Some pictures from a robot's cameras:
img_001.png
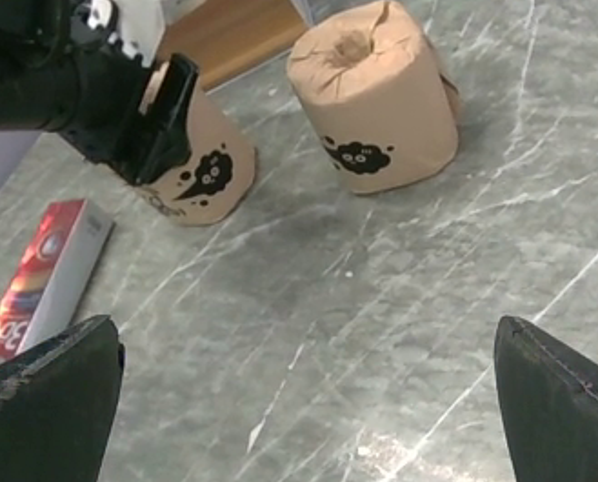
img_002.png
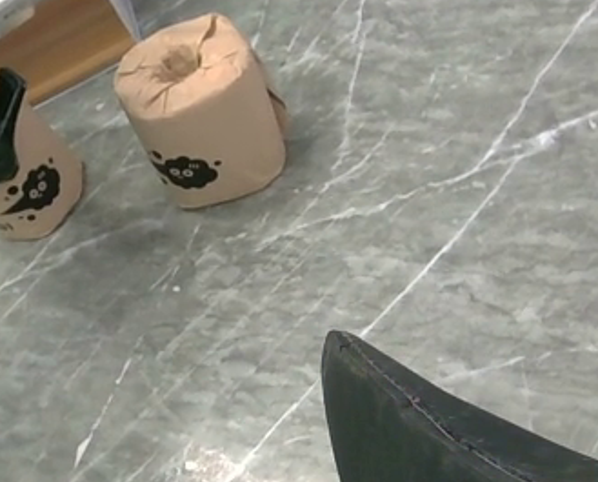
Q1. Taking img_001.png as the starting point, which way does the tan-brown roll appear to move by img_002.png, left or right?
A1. Left

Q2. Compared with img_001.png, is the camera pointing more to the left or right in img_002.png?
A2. Right

